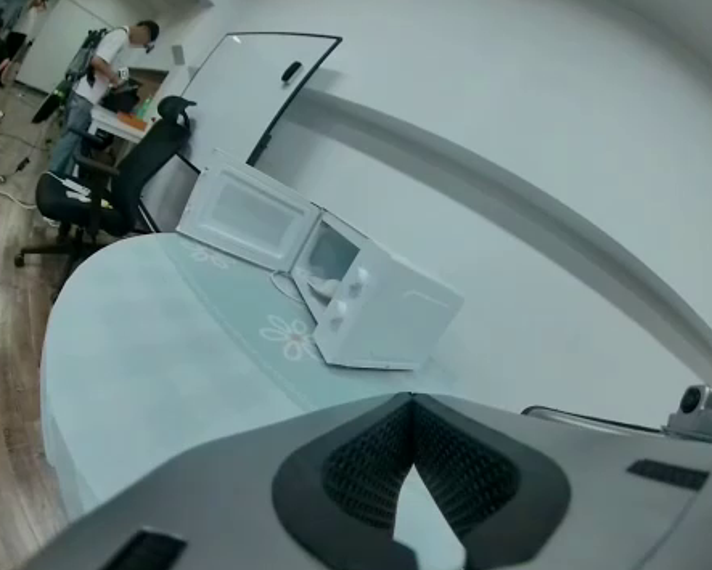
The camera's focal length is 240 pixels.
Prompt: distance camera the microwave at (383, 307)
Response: 47.2 centimetres

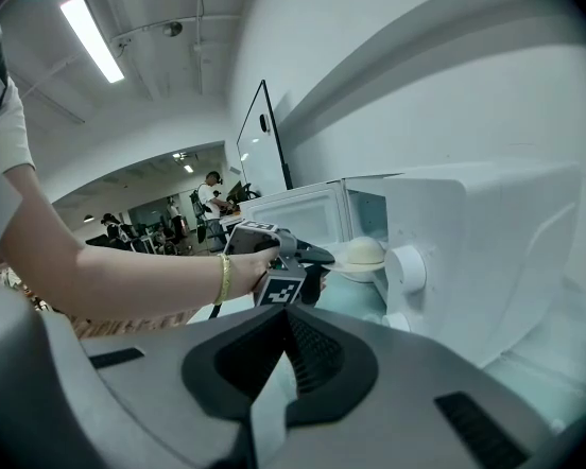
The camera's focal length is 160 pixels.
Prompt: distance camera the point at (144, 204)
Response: 339.1 centimetres

